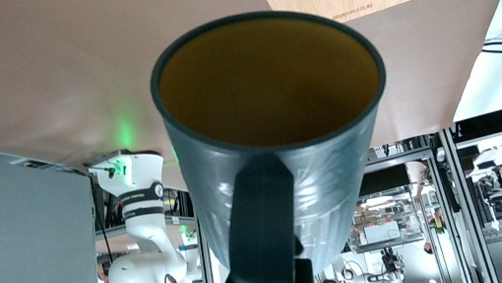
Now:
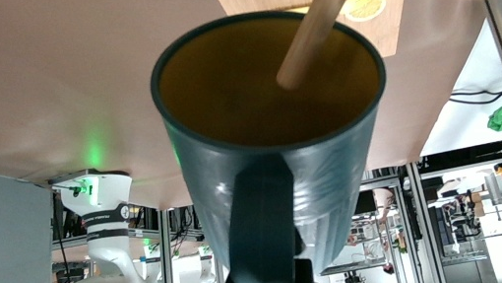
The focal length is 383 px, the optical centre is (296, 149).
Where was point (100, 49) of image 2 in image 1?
[120, 10]
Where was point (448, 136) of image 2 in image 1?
[482, 96]
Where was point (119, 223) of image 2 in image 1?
[154, 201]
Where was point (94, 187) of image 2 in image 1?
[128, 168]
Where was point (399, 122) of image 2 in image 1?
[429, 82]
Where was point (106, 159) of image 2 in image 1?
[137, 138]
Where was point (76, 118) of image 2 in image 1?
[103, 92]
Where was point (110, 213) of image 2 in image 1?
[145, 192]
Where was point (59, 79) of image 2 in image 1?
[83, 47]
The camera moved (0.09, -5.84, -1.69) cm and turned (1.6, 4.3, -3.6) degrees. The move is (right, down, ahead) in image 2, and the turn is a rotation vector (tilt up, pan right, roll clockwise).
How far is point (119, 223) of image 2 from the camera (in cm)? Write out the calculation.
In image 1: (154, 201)
Lens distortion: small
Without the rotation = (154, 201) rotated by (-1.6, -4.3, 3.6) degrees = (116, 203)
Disparity in y = 203 - 223 = -20 px
Pixels from centre = 203 - 149 = 54 px
Depth = (focal length · move down - pixels from centre · move ahead) / disparity = (383 · (-5.84) - 54 · (-1.69)) / (-20) = (-2236.72 - (-91.26)) / (-20) = -2145.46 / (-20) = 107.3 cm
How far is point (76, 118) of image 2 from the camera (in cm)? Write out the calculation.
In image 1: (103, 92)
Lens distortion: small
Without the rotation = (103, 92) rotated by (-1.6, -4.3, 3.6) degrees = (70, 87)
Disparity in y = 87 - 118 = -31 px
Pixels from centre = 87 - 149 = -62 px
Depth = (focal length · move down - pixels from centre · move ahead) / disparity = (383 · (-5.84) - (-62) · (-1.69)) / (-31) = (-2236.72 - 104.78) / (-31) = -2341.5 / (-31) = 75.5 cm
